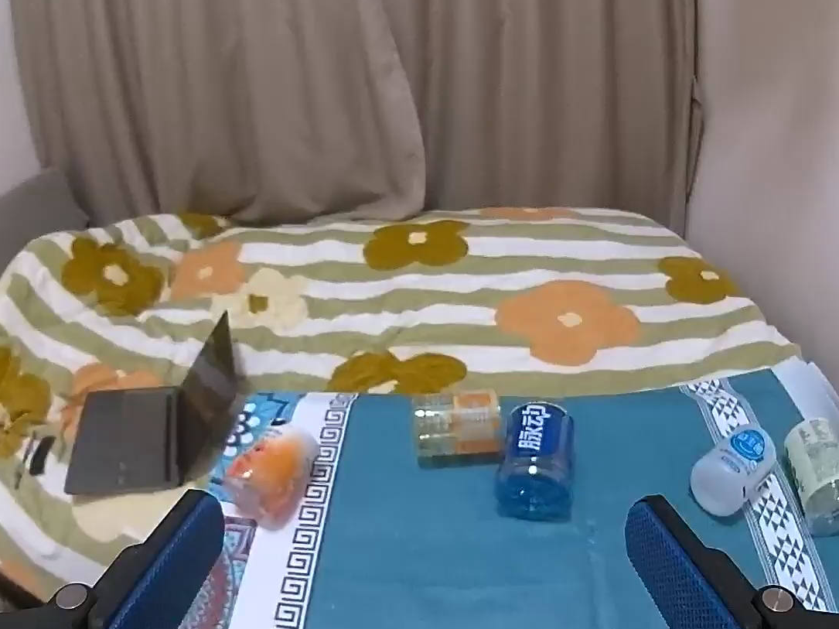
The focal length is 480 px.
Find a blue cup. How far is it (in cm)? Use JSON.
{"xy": [536, 463], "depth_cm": 36.1}
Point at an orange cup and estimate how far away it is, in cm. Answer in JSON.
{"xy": [273, 474], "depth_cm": 38.3}
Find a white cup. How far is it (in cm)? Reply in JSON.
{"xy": [734, 470], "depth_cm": 33.4}
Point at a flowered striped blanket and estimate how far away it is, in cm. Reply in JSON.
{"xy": [431, 304], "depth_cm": 98.6}
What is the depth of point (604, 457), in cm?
43.4
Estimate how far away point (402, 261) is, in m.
1.118
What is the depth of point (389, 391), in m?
0.792
